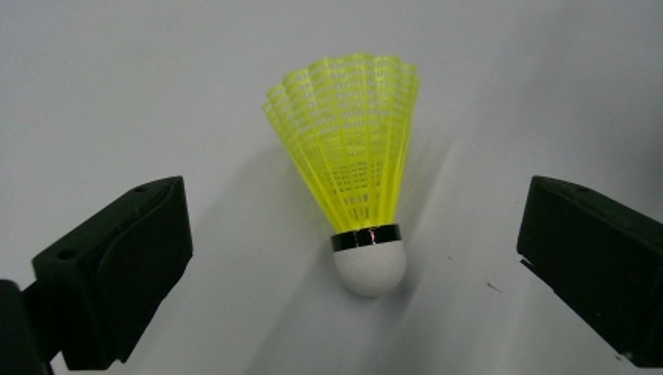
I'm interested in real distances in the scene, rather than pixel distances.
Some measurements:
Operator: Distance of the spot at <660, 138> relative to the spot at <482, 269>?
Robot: I get 12.3 cm.
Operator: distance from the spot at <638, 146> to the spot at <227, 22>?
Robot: 24.7 cm or so.
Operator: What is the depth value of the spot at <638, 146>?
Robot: Somewhere near 16.8 cm.
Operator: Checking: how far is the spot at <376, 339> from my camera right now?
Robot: 12.7 cm or so.
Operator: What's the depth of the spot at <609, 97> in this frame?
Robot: It's 18.5 cm away.
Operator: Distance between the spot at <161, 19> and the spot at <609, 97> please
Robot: Around 27.9 cm.
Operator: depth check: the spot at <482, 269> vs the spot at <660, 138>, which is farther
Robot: The spot at <660, 138> sits farther back.
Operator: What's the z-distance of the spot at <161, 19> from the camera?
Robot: It's roughly 22.8 cm from the lens.
